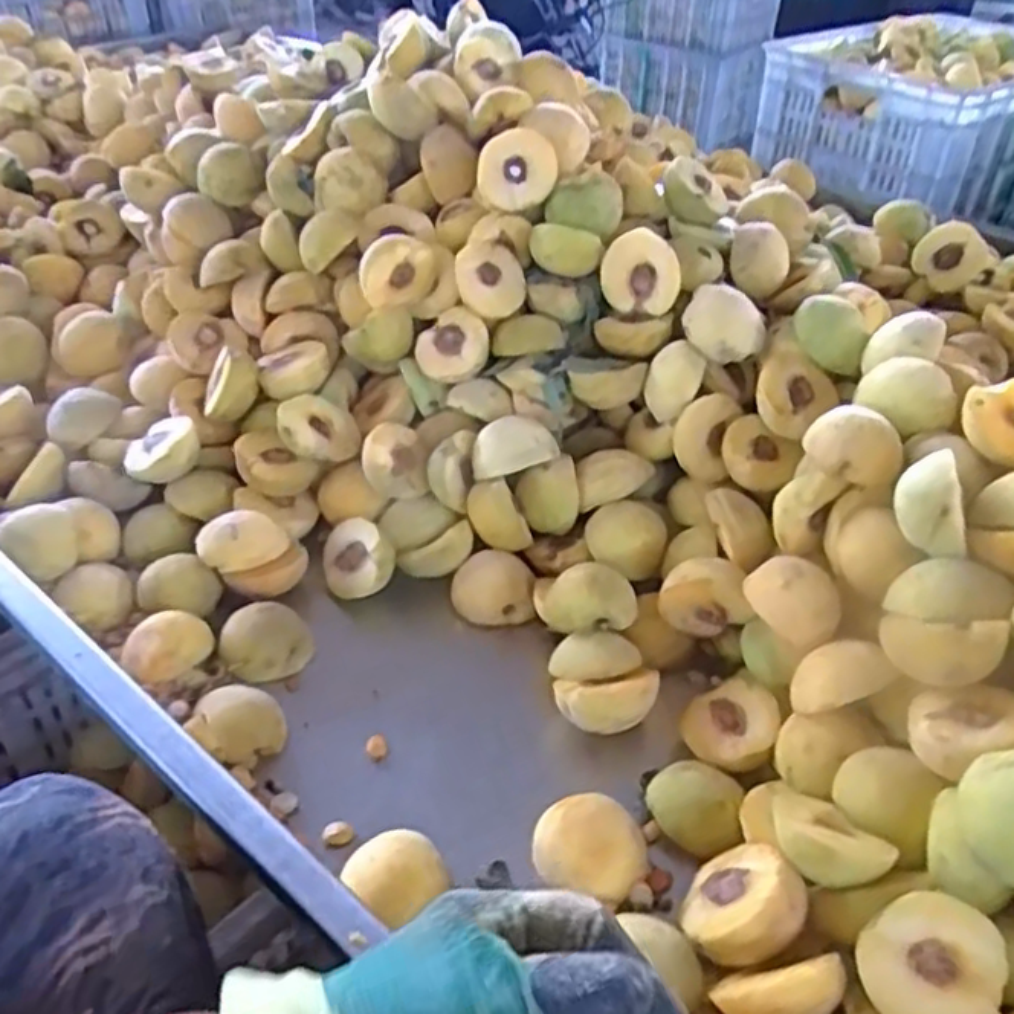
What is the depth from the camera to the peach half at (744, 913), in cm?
45.7
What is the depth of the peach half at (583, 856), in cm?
49.1
